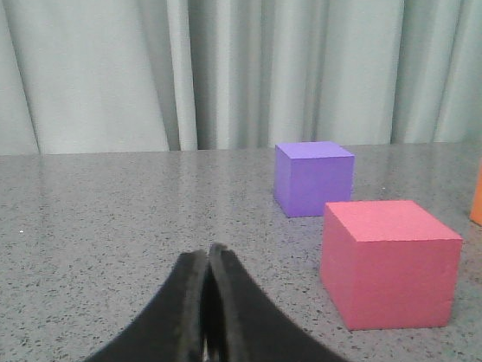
the on-screen vertical direction for getting the purple cube at (313, 177) to the pink-red cube at (390, 260) is down
To be horizontally centred in the photo, the pink-red cube at (390, 260) would need to move left.
toward the pink-red cube at (390, 260), the camera-relative depth direction for the purple cube at (313, 177): closer
